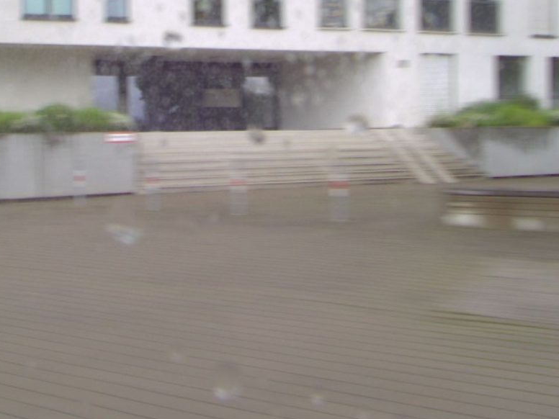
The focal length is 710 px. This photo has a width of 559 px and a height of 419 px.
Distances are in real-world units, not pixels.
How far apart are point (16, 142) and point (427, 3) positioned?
15.6 metres

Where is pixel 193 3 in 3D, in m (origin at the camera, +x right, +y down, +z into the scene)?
(-2.36, -5.46, 18.98)

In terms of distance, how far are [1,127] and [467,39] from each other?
14.8 m

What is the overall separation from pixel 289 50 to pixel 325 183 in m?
4.73

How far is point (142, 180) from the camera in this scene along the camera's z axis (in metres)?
15.7

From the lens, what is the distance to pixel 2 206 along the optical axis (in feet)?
45.6

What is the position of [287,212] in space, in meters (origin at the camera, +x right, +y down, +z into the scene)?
(0.10, 0.03, 12.64)

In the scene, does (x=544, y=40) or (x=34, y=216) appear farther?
(x=544, y=40)

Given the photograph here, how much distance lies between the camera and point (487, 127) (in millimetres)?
19509

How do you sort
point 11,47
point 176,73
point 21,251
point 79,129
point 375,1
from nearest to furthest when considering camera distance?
point 21,251 → point 79,129 → point 11,47 → point 375,1 → point 176,73

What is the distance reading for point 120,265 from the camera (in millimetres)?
8001

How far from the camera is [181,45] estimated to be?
18798mm

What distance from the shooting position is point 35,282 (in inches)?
279

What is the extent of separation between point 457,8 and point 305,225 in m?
14.3

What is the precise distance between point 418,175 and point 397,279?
11731 mm

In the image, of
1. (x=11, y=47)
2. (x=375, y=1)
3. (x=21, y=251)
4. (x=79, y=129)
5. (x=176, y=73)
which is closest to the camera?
(x=21, y=251)

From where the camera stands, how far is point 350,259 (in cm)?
818

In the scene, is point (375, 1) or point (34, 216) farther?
point (375, 1)

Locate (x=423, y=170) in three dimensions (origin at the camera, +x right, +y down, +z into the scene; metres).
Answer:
(3.64, -0.98, 18.76)

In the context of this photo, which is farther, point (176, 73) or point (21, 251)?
point (176, 73)

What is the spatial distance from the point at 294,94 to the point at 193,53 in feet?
15.4

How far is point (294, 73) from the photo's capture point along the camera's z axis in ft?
80.0

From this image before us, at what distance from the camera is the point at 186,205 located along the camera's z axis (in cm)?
1370
